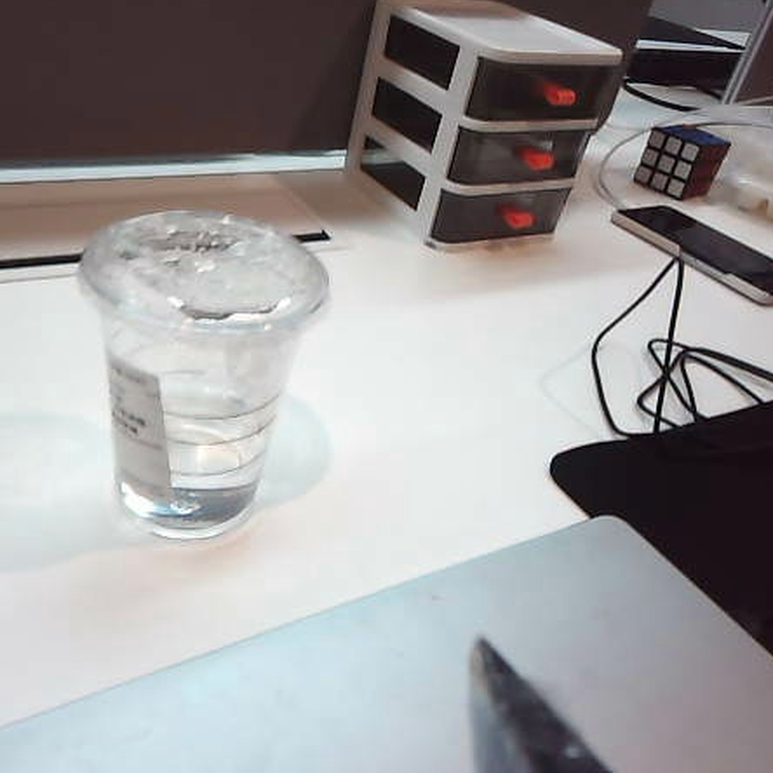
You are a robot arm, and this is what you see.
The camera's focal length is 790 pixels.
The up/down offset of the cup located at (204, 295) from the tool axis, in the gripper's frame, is 0.039 meters down.
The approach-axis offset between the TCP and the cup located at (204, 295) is 0.195 meters.
